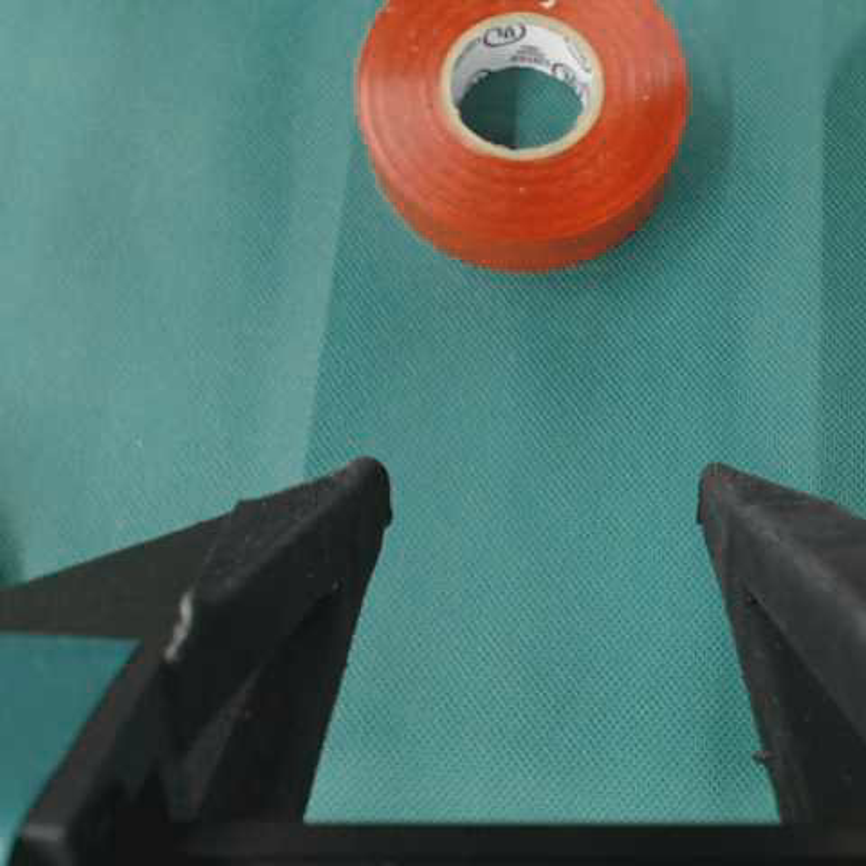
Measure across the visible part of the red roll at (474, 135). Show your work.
Physical size ~ 6.9 cm
Endpoints: (363, 135), (681, 135)
Size in the image = 681 - 363 = 318 px
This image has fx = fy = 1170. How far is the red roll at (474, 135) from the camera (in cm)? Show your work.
Distance = focal length * physical size / size in the image = 1170 * 6.9 / 318 = 25.4 cm
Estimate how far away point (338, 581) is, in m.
0.134
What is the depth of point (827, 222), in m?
0.276
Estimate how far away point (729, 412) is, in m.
0.264
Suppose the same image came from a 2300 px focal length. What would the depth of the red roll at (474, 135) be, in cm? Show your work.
Distance = focal length * physical size / size in the image = 2300 * 6.9 / 318 = 49.9 cm
